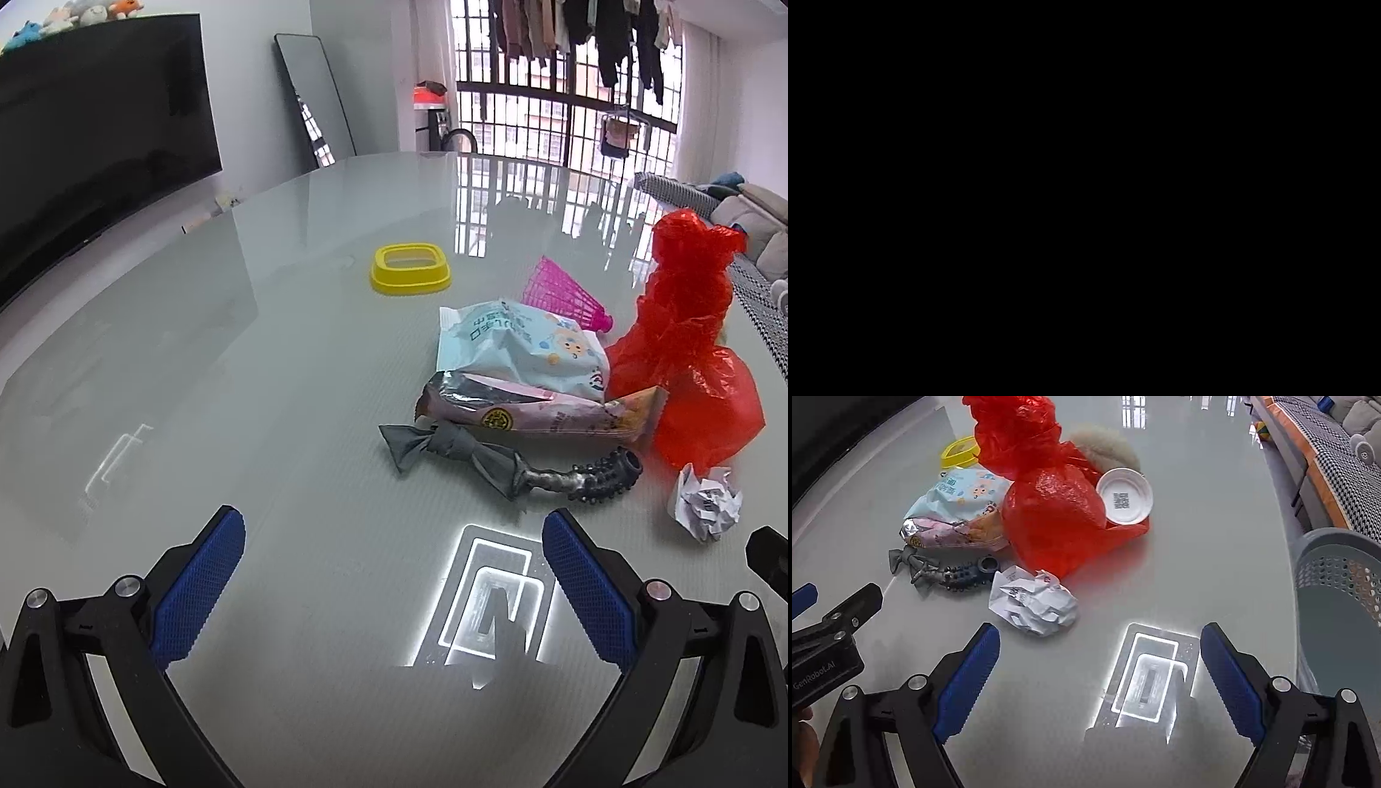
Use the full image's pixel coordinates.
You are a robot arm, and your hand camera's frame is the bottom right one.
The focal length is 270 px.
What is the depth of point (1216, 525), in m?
0.204
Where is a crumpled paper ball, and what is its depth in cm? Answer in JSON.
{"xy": [1033, 601], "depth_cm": 14.6}
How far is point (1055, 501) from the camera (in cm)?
14.5
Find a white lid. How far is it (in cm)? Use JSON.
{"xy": [1125, 501], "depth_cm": 17.7}
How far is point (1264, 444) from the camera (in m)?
1.772
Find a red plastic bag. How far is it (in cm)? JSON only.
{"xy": [1050, 506], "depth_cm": 14.5}
